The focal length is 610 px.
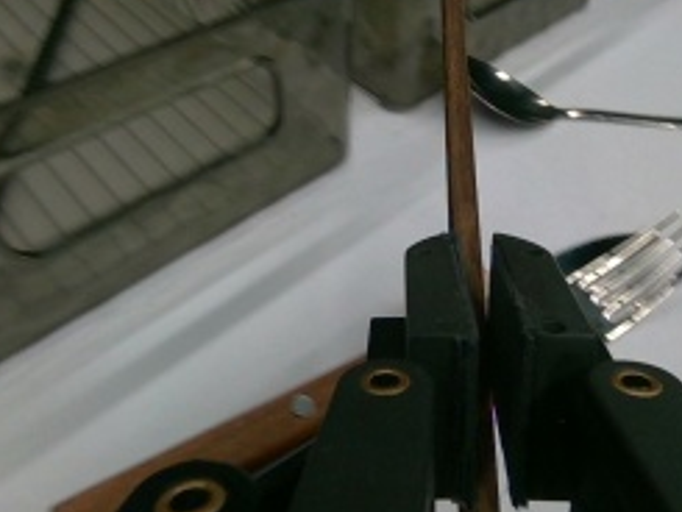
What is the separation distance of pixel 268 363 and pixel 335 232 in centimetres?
5.4

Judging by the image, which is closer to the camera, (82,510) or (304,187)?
(82,510)

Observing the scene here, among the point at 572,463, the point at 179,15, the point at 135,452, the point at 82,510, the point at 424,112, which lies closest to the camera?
the point at 572,463

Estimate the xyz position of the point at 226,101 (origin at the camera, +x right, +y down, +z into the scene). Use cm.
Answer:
(-4.5, -6.3, 25.3)

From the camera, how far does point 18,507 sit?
162 mm

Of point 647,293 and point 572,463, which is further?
point 647,293

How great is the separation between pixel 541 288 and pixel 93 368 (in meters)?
0.145

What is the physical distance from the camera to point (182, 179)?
18.6 cm

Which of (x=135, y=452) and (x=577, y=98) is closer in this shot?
(x=135, y=452)

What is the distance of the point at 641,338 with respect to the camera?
0.189 meters

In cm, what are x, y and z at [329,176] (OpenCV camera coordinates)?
(-0.4, -3.0, 23.2)

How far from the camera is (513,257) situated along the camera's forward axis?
9.2 cm

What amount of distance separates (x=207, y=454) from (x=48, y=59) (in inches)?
7.76

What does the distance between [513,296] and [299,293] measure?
0.408ft

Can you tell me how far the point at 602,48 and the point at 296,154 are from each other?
178 mm

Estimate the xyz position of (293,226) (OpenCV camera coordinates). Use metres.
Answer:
(-0.016, -0.010, 0.217)

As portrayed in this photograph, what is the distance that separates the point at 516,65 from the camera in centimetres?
27.7

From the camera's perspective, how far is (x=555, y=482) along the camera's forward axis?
76 mm

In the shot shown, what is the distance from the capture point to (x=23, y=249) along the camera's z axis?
165 millimetres

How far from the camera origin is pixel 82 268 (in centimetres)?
18.1

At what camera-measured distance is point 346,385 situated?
0.070 metres

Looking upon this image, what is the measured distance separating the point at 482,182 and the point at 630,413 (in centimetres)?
17.7

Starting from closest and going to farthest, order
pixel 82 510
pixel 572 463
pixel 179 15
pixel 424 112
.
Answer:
pixel 572 463
pixel 82 510
pixel 424 112
pixel 179 15
